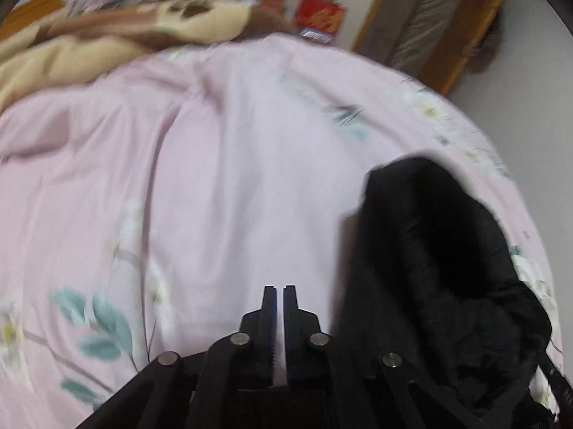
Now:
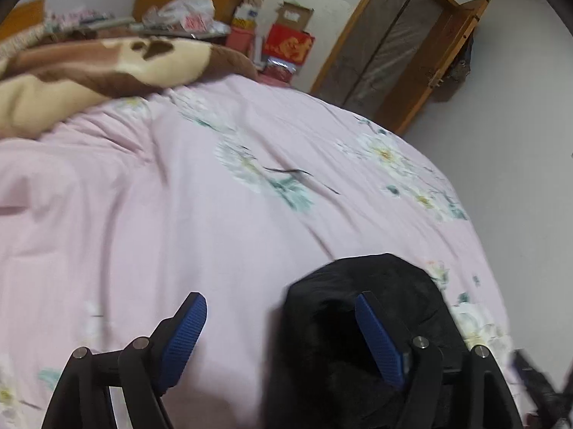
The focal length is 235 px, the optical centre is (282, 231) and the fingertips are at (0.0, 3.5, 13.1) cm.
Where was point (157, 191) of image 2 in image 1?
[211, 113]
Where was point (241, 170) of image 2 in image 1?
[297, 101]
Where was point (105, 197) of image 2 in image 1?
[154, 120]
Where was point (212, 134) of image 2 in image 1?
[265, 70]
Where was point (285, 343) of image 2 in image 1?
[369, 236]
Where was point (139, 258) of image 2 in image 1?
[192, 166]
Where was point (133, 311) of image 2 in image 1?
[181, 218]
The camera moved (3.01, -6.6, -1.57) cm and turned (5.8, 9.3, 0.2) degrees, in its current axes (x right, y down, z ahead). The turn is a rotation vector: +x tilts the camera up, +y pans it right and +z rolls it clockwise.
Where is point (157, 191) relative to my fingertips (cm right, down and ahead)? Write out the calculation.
In image 1: (211, 113)
Lens distortion: too large to triangulate
Estimated depth ≈ 26.0 cm
Right of the camera ≈ -15.6 cm
Down from the camera ≈ -5.0 cm
From the fingertips = (right, down, depth) − fingertips = (-15.6, -5.0, 26.0) − (0.0, 3.5, 13.1) = (-15.6, -8.5, 12.9) cm
Is that point where the fingertips would close? no
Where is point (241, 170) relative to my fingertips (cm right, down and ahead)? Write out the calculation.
In image 1: (297, 101)
Lens distortion: too large to triangulate
Estimated depth ≈ 29.2 cm
Right of the camera ≈ -5.2 cm
Down from the camera ≈ -7.8 cm
From the fingertips = (right, down, depth) − fingertips = (-5.2, -7.8, 29.2) − (0.0, 3.5, 13.1) = (-5.2, -11.3, 16.1) cm
Is that point where the fingertips would close? no
